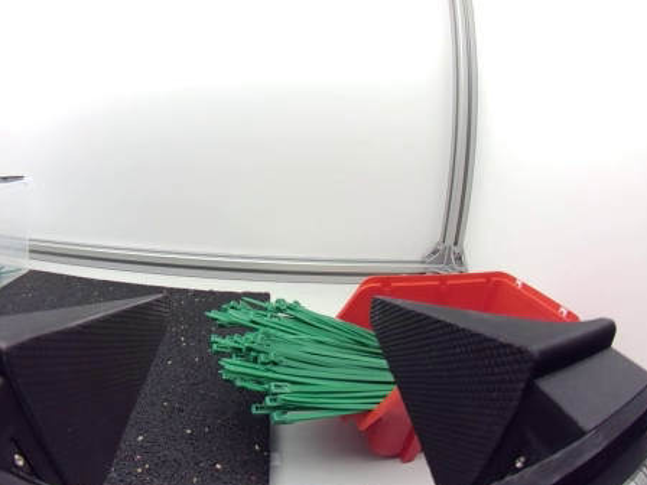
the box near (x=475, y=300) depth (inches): 14.0
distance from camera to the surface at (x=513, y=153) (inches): 18.7
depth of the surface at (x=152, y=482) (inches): 6.7
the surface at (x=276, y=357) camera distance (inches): 8.8
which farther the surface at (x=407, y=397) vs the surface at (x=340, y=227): surface at (x=340, y=227)
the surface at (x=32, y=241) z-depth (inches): 20.4
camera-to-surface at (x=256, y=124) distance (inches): 22.1
